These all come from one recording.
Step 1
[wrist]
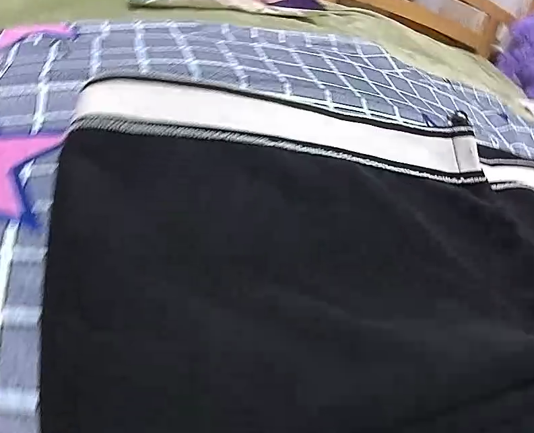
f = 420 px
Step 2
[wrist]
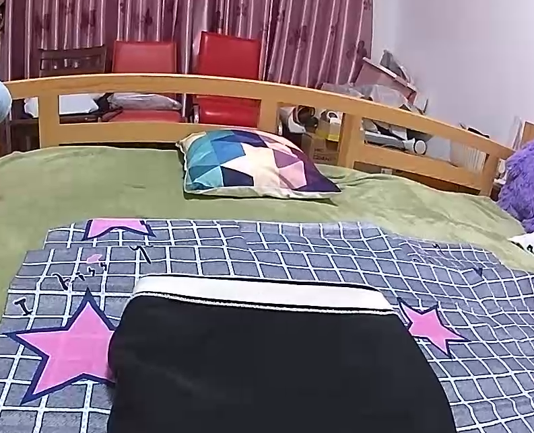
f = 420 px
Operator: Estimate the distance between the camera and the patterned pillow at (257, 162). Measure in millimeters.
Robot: 965 mm
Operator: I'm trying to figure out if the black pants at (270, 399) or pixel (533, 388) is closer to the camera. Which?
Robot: The black pants at (270, 399)
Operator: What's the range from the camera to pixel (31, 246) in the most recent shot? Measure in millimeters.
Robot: 589 mm
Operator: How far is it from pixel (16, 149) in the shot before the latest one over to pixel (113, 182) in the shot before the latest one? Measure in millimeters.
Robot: 99 mm
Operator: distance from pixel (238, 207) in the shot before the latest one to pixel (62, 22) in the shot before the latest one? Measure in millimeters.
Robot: 535 mm
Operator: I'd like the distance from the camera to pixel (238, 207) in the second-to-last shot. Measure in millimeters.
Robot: 209 mm
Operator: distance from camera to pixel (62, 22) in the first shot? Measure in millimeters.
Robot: 542 mm
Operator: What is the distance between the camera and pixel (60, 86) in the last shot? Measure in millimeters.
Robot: 1052 mm
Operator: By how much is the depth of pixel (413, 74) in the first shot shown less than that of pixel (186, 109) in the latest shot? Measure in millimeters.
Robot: 1373 mm
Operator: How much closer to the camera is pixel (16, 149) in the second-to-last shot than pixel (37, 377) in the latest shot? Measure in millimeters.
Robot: 95 mm
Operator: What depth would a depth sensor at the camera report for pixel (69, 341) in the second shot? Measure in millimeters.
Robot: 398 mm
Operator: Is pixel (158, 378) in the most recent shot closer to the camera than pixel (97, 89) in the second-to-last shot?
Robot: No
